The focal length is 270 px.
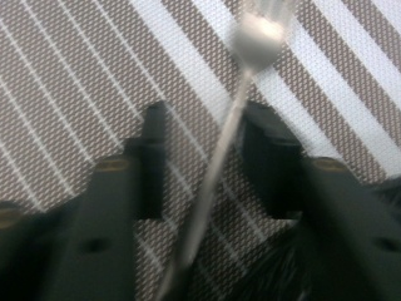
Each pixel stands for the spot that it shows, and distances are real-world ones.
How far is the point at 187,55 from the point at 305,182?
0.069m

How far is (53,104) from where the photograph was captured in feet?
0.341

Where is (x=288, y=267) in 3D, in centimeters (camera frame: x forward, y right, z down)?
(9.0, 2.9, 3.8)

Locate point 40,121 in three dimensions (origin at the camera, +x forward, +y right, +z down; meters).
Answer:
(0.103, -0.062, -0.011)

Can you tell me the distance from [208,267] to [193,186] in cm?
3.1

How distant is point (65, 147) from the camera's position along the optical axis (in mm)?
102

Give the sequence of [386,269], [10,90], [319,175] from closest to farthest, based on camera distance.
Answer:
[386,269]
[319,175]
[10,90]

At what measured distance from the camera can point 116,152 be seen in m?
0.104

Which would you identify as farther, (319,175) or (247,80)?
(247,80)

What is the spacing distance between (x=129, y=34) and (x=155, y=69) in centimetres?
1.8

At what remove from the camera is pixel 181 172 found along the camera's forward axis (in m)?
0.106

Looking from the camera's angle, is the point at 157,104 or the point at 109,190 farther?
the point at 157,104

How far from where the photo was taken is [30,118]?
103 mm

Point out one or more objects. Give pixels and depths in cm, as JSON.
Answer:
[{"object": "fork", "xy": [258, 43], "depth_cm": 11.2}]

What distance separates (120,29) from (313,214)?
0.323 ft

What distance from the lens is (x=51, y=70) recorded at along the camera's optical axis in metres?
0.105

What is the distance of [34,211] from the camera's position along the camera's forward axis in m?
0.099

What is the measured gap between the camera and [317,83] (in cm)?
11.4
